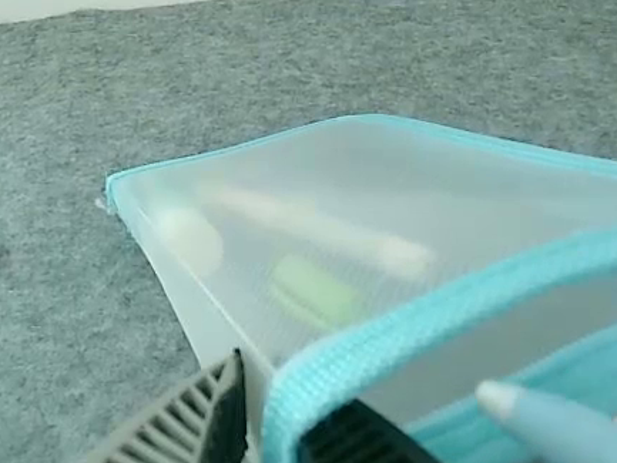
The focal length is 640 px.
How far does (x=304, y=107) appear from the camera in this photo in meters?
0.339

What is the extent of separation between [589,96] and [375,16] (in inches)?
5.33

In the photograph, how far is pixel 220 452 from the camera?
0.326 ft

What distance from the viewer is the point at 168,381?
23.3 centimetres

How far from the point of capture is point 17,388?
0.236m

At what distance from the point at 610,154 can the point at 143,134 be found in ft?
0.745

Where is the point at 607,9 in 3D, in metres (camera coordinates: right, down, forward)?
(0.175, -0.130, 0.383)

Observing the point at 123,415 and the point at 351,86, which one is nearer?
the point at 123,415

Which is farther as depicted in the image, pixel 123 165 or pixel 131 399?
pixel 123 165

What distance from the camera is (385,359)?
3.87 inches

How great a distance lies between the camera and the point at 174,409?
10.5 cm

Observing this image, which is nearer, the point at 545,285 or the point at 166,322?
the point at 545,285

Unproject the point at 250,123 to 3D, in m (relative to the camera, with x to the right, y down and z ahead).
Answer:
(-0.030, -0.056, 0.334)

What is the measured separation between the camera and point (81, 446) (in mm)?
218

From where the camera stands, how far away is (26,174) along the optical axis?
318mm

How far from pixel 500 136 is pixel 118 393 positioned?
21.0 cm

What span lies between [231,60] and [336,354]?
30.1 cm
